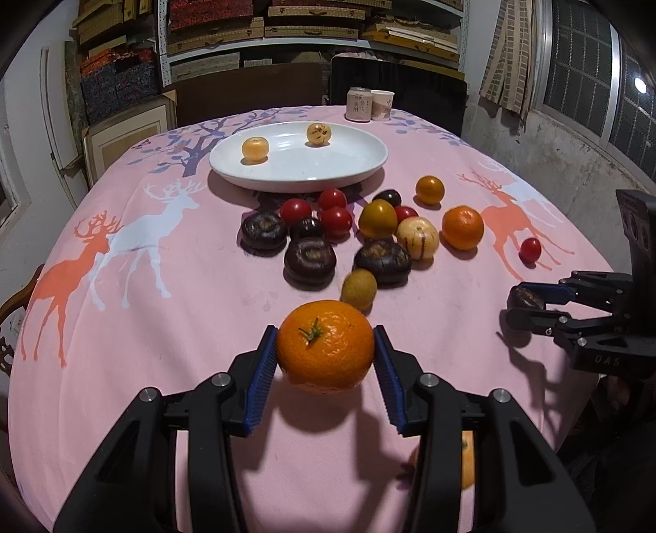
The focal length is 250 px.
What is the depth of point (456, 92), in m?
1.24
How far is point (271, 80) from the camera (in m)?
1.07
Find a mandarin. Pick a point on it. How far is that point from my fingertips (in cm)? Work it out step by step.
Where the fingertips would meet: pixel (323, 336), depth: about 13.1 cm
Mandarin: pixel (326, 347), depth: about 9.6 cm
Ahead = object depth - fingertip depth = 9.6 - 13.1 = -3.5 cm
Right of the fingertips: about 0.1 cm
Down from the fingertips: about -0.5 cm
Distance = sqrt(ahead^2 + right^2 + down^2) = sqrt((-3.5)^2 + 0.1^2 + (-0.5)^2) = 3.5 cm
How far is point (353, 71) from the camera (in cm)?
106.3
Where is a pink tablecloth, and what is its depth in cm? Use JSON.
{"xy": [164, 295], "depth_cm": 17.6}
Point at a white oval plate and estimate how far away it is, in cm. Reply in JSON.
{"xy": [349, 164], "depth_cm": 34.5}
